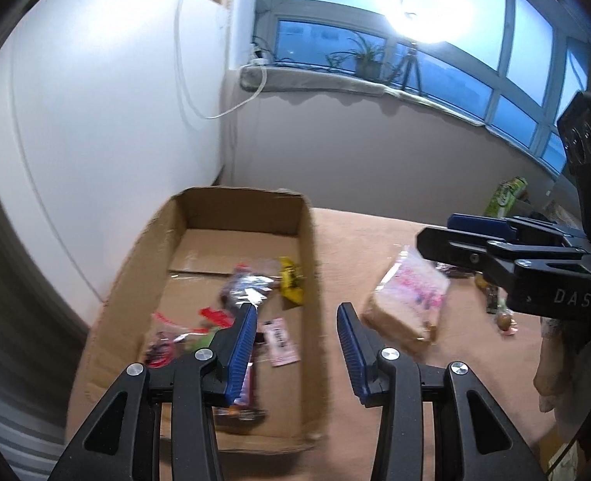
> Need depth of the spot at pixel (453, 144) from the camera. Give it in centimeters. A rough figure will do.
I'd estimate 65 cm.
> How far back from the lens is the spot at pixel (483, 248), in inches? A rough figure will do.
4 in from the camera.
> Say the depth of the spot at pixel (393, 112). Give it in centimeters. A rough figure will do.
61 cm.
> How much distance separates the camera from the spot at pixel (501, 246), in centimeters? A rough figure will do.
Close to 8 cm.
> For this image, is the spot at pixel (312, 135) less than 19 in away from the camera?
Nope.
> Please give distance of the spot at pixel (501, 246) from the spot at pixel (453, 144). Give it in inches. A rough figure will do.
Straight line: 32 in.
